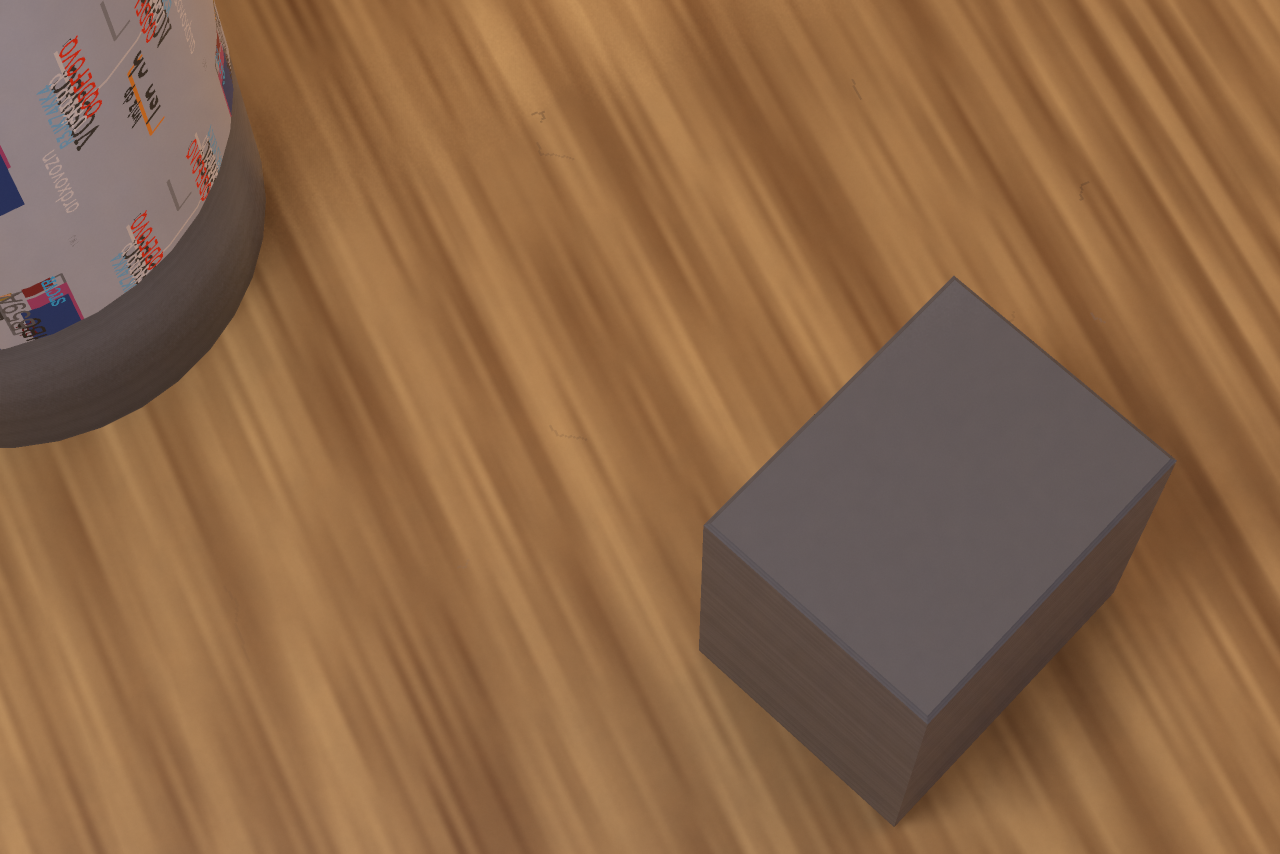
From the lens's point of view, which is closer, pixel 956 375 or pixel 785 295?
pixel 956 375

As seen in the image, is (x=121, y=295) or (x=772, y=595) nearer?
(x=772, y=595)

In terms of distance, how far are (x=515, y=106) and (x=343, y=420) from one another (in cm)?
6.7

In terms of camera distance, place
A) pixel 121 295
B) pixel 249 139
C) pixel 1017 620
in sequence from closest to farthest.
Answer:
pixel 1017 620 → pixel 121 295 → pixel 249 139

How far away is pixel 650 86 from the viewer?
49.3cm

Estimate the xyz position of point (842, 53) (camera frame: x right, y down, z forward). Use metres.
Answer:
(0.037, -0.067, 0.495)

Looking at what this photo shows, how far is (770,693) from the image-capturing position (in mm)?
438

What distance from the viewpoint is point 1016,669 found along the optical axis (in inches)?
16.66

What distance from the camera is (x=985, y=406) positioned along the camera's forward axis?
402 millimetres

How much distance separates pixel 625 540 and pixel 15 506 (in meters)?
0.10

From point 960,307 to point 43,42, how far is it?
138 millimetres

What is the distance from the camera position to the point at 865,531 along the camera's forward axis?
0.40m

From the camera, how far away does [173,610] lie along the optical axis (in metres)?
0.46

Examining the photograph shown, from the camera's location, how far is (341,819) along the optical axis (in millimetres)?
444

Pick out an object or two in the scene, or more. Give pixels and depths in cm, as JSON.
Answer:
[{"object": "block", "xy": [924, 547], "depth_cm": 39.4}]

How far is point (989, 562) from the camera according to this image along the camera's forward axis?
0.39m

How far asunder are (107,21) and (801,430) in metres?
0.11

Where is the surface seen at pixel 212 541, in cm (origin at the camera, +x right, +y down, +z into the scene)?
(-7.2, 1.9, 46.2)
